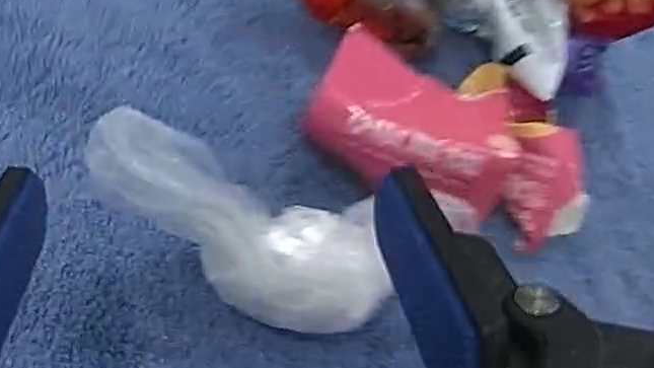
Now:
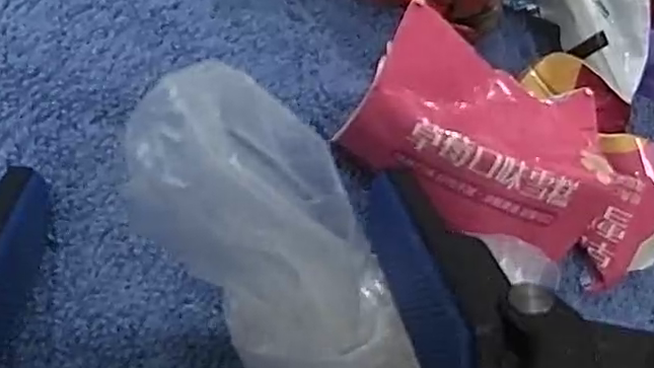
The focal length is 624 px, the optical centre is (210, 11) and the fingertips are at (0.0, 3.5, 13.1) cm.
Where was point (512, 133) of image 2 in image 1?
[433, 121]
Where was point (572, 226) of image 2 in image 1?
[488, 193]
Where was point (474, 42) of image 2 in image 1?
[416, 56]
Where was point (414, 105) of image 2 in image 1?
[351, 102]
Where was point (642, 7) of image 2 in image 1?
[558, 23]
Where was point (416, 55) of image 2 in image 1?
[353, 67]
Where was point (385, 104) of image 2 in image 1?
[329, 102]
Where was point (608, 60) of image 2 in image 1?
[530, 66]
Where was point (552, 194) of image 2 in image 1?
[462, 165]
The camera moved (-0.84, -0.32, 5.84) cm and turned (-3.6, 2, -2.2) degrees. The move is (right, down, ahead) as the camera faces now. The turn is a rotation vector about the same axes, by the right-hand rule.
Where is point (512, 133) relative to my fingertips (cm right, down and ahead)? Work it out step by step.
Match in image 1: (433, 121)
Lens distortion: too large to triangulate
Depth by eye ≈ 12.7 cm
Right of the camera ≈ 6.8 cm
Down from the camera ≈ 2.7 cm
From the fingertips = (right, down, depth) − fingertips = (6.8, 2.7, 12.7) − (0.0, 3.5, 13.1) = (6.8, -0.8, -0.4) cm
Between the fingers? no
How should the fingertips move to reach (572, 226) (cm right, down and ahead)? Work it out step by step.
Match in image 1: (488, 193)
Lens distortion: too large to triangulate
Depth by eye ≈ 12.6 cm
Right of the camera ≈ 8.7 cm
Down from the camera ≈ 5.2 cm
From the fingertips = (right, down, depth) − fingertips = (8.7, 5.2, 12.6) − (0.0, 3.5, 13.1) = (8.7, 1.7, -0.5) cm
Between the fingers? no
